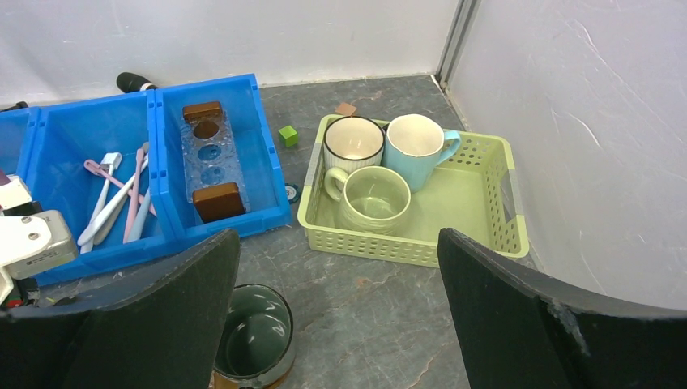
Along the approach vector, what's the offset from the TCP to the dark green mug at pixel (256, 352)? 3.2cm.
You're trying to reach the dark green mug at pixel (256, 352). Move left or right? Left.
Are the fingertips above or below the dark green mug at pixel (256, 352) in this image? Above.
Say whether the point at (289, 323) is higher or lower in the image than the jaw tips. Lower.
